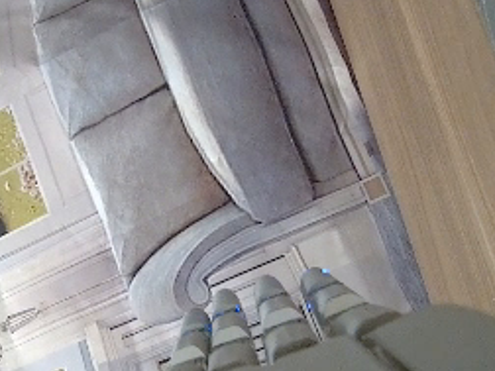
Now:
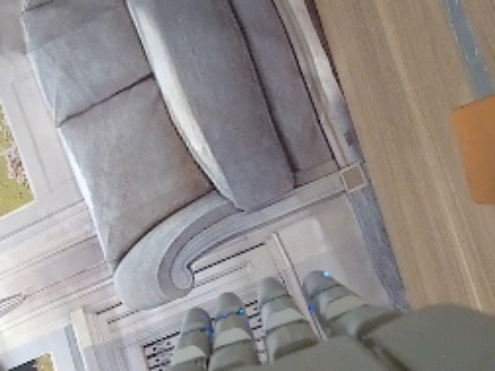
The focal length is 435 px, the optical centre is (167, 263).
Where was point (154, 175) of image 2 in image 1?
[169, 187]
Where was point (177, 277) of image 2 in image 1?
[194, 291]
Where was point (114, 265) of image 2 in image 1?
[129, 279]
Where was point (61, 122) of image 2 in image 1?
[75, 134]
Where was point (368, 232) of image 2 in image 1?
[391, 245]
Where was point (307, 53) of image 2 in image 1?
[325, 62]
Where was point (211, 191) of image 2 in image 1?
[227, 203]
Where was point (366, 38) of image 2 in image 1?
[390, 46]
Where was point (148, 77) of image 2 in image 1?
[162, 88]
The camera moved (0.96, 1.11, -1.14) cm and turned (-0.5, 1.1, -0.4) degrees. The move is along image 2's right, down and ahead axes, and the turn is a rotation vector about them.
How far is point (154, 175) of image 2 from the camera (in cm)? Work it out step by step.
Same point in image 1: (169, 187)
Lens distortion: small, but non-square pixels can throw off triangulation
Estimated depth ≈ 57.1 cm
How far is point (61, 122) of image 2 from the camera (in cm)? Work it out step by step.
Same point in image 1: (75, 134)
Lens distortion: small, but non-square pixels can throw off triangulation
Estimated depth ≈ 58.8 cm
